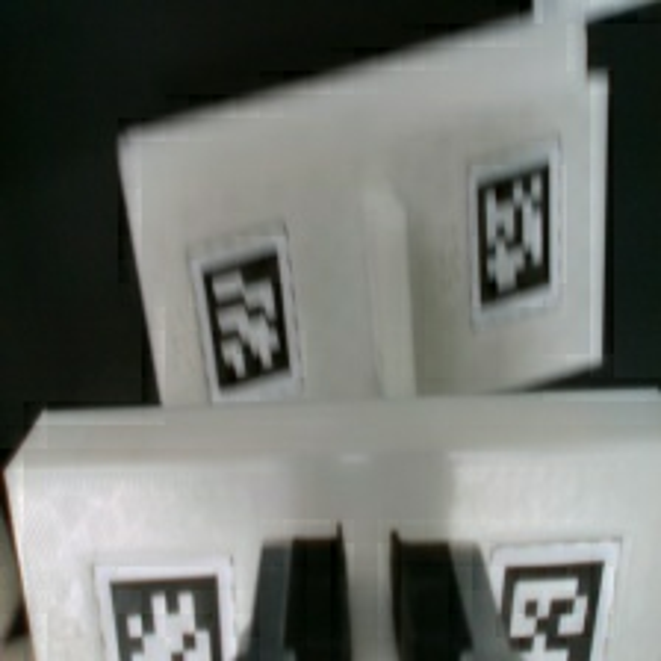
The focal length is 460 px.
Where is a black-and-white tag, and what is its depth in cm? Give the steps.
Location: (243, 287)
Edge pixels: (201, 323), (292, 313)
Size in pixels = √((292 - 201)² + (323 - 313)²) = 92 px
Actual size ≈ 2.4 cm
Distance from the camera = focal length × actual size / size in pixels = 460 × 2.4 / 92 = 12.0 cm
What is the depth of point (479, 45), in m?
0.120
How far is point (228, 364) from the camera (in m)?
0.127
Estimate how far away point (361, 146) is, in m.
0.120
